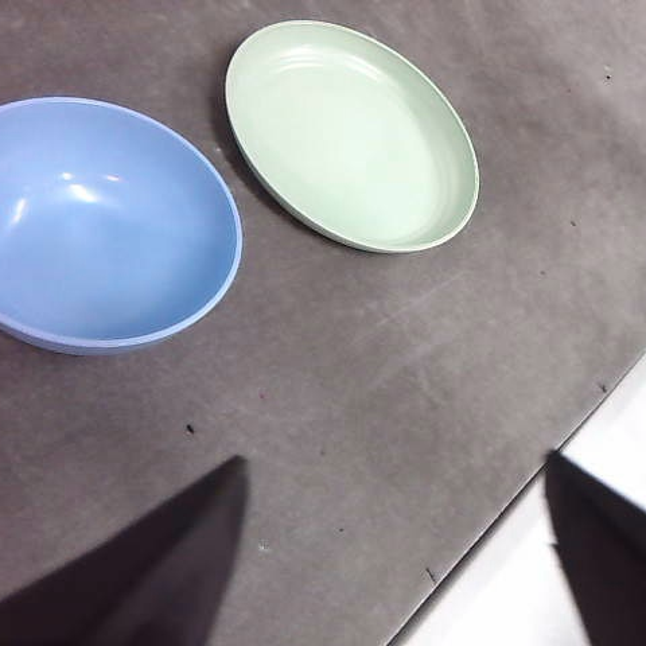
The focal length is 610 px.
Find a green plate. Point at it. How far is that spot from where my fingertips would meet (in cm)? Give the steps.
Where the fingertips would meet: at (402, 470), depth ≈ 12.3 cm
Green plate: at (351, 131), depth ≈ 47.0 cm
Forward = object depth - fingertip depth = 47.0 - 12.3 = 34.7 cm
Right of the fingertips ≈ -3.6 cm
Down from the fingertips ≈ -17.8 cm
Total distance = √(forward² + right² + down²) = √(34.7² + (-3.6)² + (-17.8)²) = 39.2 cm
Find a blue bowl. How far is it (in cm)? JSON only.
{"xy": [90, 222], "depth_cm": 33.4}
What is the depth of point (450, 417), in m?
0.407
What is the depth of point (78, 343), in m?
0.262
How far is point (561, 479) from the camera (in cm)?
10.7
